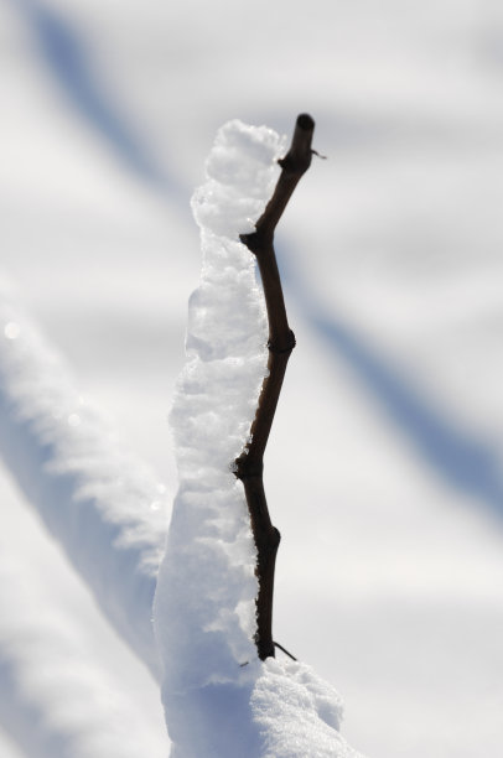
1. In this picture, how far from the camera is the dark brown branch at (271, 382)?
0.556 meters
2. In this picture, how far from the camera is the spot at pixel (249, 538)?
0.590 meters
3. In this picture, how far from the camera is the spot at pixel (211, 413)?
0.577 meters
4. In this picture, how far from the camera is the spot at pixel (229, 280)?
0.560 meters
